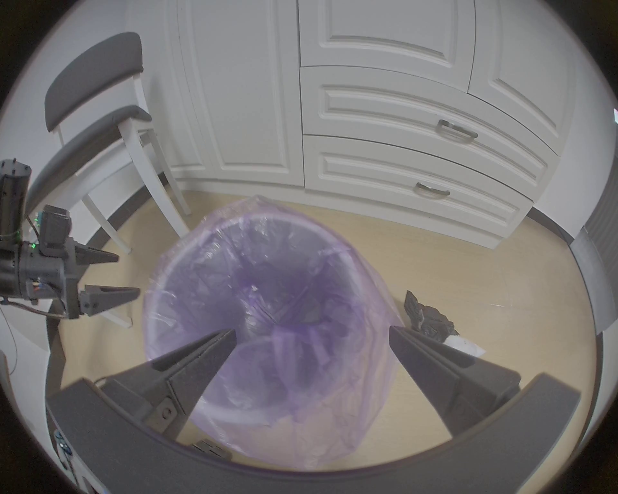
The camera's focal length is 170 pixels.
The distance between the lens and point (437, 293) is 0.378 m.
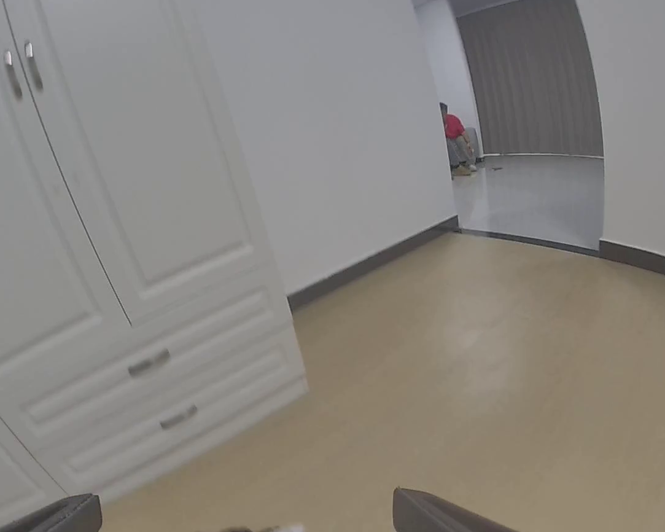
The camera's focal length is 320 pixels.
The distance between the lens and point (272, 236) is 1.427 m.
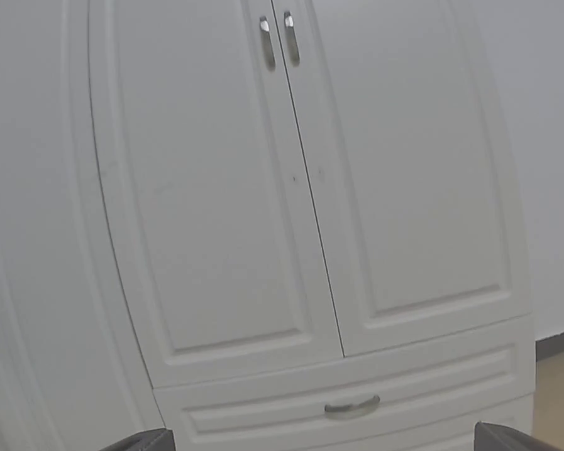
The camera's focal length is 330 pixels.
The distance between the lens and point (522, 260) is 0.524 m.
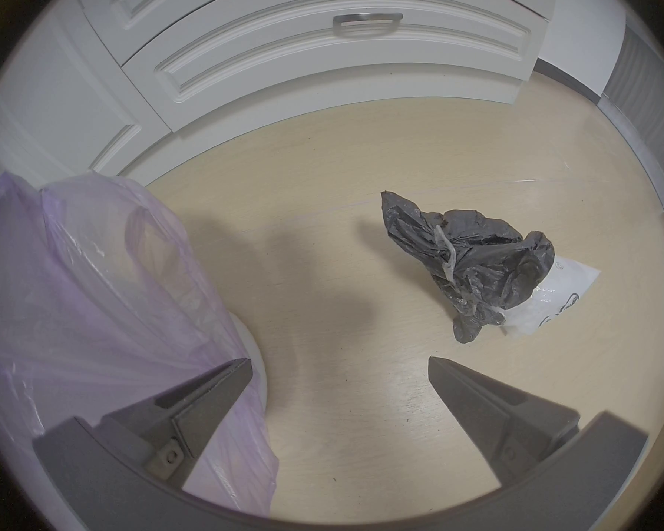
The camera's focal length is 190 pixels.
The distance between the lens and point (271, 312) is 0.213 m.
